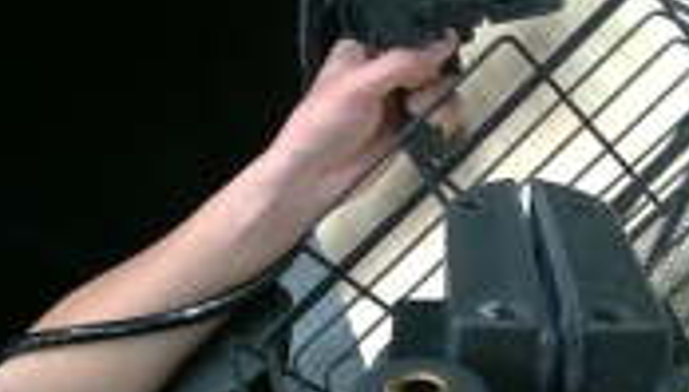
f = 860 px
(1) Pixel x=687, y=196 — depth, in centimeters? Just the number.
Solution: 28.5
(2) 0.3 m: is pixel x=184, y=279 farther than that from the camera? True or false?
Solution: true
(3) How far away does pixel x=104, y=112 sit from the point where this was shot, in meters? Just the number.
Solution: 1.276
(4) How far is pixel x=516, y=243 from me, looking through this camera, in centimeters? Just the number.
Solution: 9.4
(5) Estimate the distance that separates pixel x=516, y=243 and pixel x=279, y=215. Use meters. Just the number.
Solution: 0.425
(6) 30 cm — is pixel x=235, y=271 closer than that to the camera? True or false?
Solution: false
